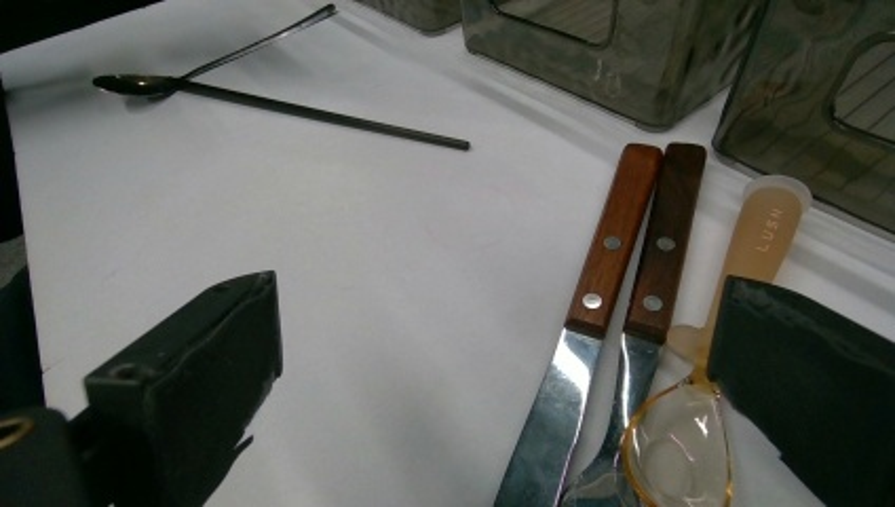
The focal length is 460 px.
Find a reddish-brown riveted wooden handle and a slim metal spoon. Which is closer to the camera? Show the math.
Reddish-brown riveted wooden handle: at (606, 271), depth: about 15.6 cm
Slim metal spoon: at (267, 41), depth: about 35.6 cm
Compare the depths: 15.6 < 35.6
Closer: reddish-brown riveted wooden handle
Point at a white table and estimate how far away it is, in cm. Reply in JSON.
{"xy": [349, 275], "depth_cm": 18.4}
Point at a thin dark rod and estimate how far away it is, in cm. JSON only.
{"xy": [326, 115], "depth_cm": 26.6}
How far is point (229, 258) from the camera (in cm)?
20.0
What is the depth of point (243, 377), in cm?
7.2
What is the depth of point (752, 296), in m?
0.078
